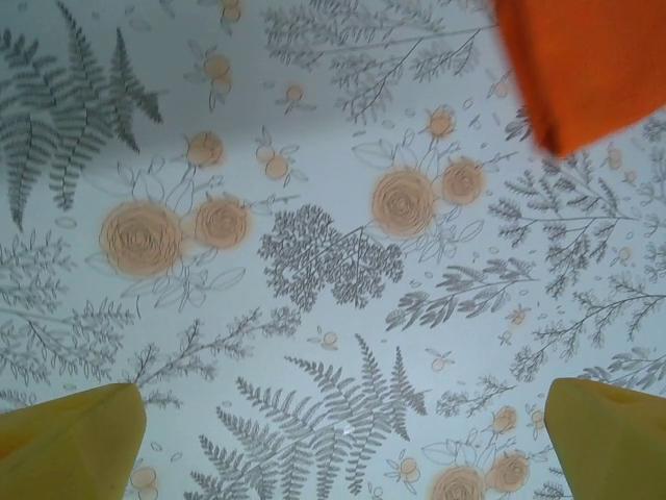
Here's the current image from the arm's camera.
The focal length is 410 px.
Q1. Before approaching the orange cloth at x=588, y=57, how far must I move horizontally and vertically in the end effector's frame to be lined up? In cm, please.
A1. You'd move 15.2 centimetres to the right and 7.1 centimetres up.

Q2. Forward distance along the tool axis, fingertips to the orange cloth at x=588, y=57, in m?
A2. Approx. 0.204 metres.

